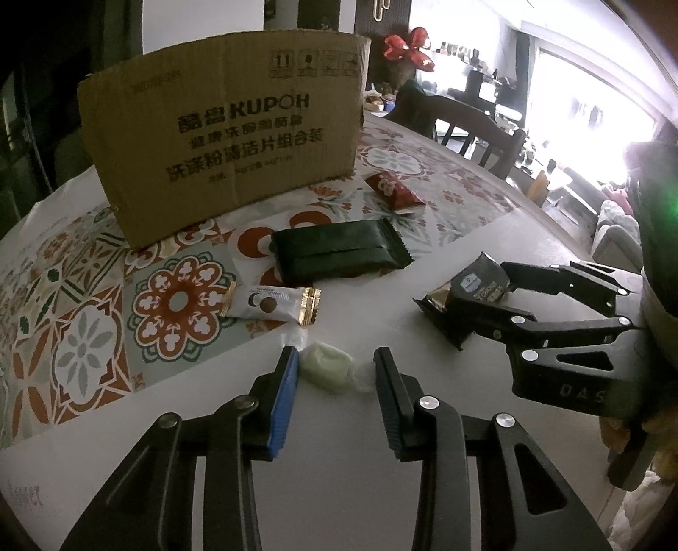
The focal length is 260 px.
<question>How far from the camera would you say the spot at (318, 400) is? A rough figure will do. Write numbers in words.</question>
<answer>five inches</answer>
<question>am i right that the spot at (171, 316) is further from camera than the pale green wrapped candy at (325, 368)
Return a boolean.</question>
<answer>true</answer>
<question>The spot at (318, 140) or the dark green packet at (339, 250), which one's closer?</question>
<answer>the dark green packet at (339, 250)</answer>
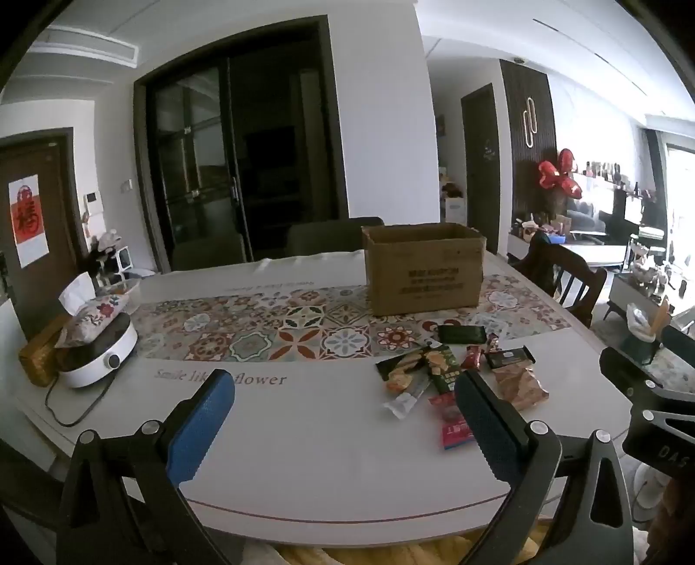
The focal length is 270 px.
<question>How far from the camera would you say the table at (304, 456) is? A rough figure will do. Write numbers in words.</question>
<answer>ten inches</answer>
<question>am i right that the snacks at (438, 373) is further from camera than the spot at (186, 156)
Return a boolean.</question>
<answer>false</answer>
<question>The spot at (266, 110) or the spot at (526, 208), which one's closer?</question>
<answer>the spot at (266, 110)</answer>
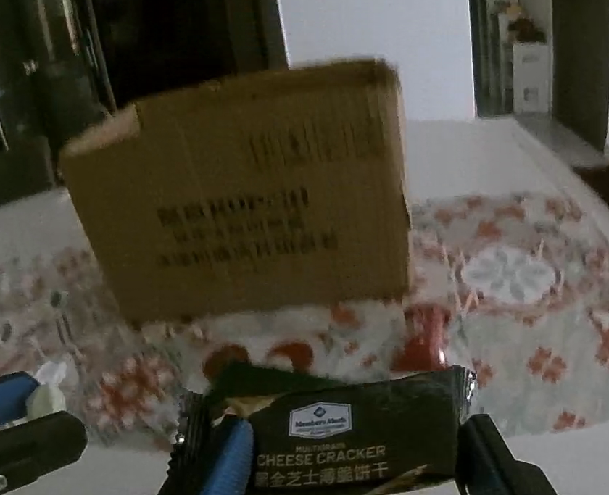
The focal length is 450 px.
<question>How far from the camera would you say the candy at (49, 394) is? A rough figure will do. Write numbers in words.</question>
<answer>six inches</answer>
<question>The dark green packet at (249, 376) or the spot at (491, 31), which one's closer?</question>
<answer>the dark green packet at (249, 376)</answer>
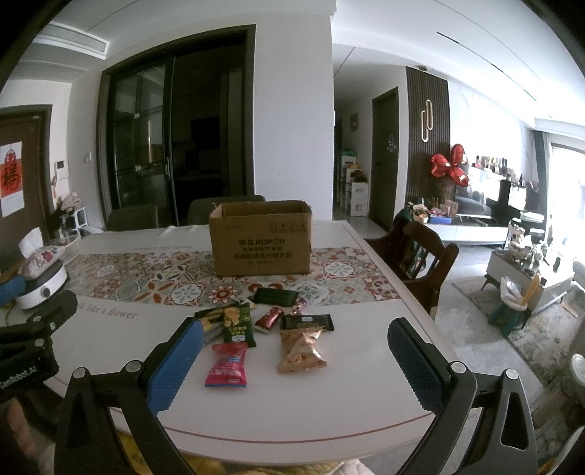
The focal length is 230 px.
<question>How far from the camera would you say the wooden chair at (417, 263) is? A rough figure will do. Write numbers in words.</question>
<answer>twenty-nine inches</answer>
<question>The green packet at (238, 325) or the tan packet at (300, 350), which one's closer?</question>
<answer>the tan packet</answer>
